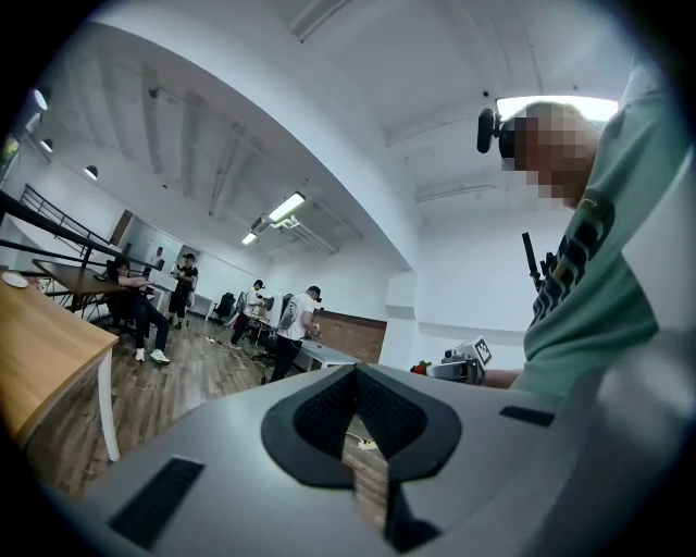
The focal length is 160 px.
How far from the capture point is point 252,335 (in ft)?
14.593

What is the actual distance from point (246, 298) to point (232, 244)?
3228 mm

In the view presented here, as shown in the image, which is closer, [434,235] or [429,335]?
[429,335]

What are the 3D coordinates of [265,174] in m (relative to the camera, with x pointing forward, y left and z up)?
(2.664, 1.684, 2.135)

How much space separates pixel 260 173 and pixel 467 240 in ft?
12.532

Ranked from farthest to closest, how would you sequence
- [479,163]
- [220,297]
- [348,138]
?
1. [220,297]
2. [479,163]
3. [348,138]

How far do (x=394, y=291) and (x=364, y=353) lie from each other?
1.172m

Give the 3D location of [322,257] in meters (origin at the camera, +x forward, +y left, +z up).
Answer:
(4.082, 0.736, 0.648)

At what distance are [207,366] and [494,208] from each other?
4.774m

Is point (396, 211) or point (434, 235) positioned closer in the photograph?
point (396, 211)

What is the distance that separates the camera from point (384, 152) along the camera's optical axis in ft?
5.231

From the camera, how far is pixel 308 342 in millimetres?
2839

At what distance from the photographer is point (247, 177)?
9.201ft

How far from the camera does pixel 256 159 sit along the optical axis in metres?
2.340

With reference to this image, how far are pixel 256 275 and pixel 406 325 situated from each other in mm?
5813

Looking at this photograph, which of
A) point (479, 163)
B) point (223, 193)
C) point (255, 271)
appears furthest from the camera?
point (255, 271)

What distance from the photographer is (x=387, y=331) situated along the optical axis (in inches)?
86.16

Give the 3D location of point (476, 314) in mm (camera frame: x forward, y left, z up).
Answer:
(1583, -1427, -367)

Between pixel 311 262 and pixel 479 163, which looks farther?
pixel 311 262

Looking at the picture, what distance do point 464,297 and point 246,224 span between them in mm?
5907

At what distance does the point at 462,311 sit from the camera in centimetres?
169.8

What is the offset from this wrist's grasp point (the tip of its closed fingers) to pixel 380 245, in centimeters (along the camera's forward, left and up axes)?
(168.1, -31.2, 47.4)

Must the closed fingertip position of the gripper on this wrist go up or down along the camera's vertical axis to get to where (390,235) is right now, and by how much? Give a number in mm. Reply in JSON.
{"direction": "up", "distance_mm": 550}

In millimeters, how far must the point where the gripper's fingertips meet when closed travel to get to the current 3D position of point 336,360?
2275

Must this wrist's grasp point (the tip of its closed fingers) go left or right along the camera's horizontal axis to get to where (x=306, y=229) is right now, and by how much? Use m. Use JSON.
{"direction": "left", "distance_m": 0.901}

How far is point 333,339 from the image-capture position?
303.5cm

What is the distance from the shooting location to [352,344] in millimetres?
2757
